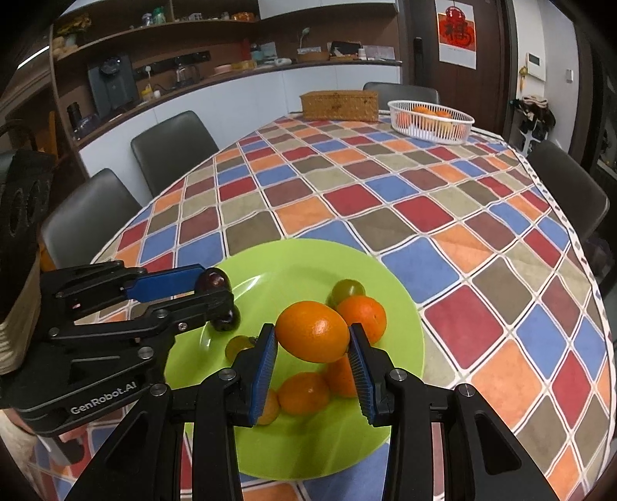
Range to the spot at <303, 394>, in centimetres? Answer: 13.8 centimetres or so.
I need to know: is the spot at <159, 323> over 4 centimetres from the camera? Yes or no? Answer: Yes.
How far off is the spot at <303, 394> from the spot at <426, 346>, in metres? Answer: It comes to 0.111 metres.
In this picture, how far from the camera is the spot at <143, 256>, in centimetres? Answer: Roughly 30.8 centimetres.
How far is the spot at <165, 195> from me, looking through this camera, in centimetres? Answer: Roughly 44.9 centimetres from the viewpoint.
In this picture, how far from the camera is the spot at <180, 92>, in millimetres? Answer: I'd say 787 millimetres.
